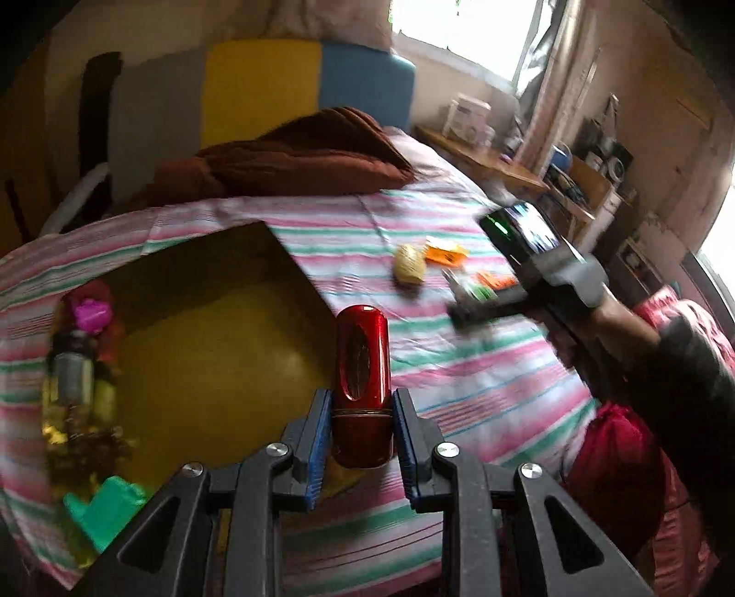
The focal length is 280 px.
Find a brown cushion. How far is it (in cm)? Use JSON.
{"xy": [298, 156], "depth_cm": 44.4}
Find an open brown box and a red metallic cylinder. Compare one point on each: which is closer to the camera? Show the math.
Open brown box: pixel (206, 339), depth ≈ 24.9 cm
Red metallic cylinder: pixel (362, 384), depth ≈ 11.5 cm
Depths: 11.5 < 24.9
Closer to the camera: red metallic cylinder
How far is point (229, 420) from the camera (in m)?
0.21
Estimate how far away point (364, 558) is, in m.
0.16
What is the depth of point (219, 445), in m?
0.19
